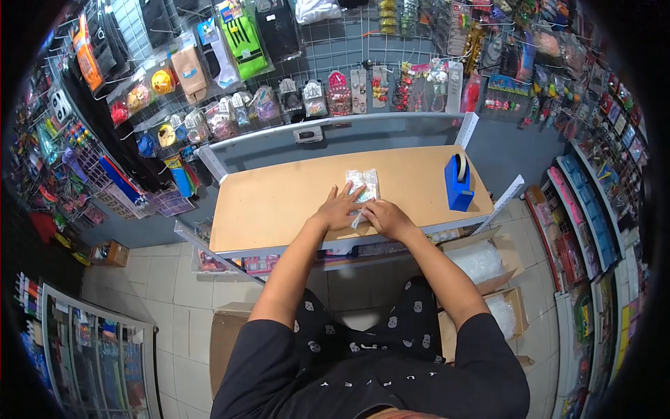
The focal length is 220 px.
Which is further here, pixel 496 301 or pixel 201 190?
pixel 201 190

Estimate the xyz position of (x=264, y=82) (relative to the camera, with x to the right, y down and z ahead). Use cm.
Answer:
(-20.6, -42.1, 57.6)

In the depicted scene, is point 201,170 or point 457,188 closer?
point 457,188

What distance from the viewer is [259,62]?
0.45 m

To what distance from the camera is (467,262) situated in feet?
2.21

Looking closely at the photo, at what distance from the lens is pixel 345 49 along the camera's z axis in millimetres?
503

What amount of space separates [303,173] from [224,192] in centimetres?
28.1

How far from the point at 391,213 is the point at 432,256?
0.14 m

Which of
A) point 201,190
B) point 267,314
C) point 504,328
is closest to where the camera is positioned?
point 267,314

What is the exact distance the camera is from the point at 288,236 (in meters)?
0.57

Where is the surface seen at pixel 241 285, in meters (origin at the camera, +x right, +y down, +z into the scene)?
(-0.570, 0.477, 1.275)

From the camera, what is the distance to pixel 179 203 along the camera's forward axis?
1045 mm

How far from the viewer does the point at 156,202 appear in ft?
3.17

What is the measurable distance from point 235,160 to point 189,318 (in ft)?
3.88

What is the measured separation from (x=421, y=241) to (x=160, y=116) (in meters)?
0.97

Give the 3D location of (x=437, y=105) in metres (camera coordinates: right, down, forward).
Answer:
(0.418, -0.412, 0.674)

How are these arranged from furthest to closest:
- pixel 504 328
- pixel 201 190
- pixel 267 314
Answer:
pixel 201 190
pixel 504 328
pixel 267 314

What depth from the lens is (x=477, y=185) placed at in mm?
566

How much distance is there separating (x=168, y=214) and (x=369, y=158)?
119.6cm

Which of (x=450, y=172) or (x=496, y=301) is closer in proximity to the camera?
(x=450, y=172)

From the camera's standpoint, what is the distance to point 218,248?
0.57 metres

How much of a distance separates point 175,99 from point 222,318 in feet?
2.94

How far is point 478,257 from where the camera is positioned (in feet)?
2.22
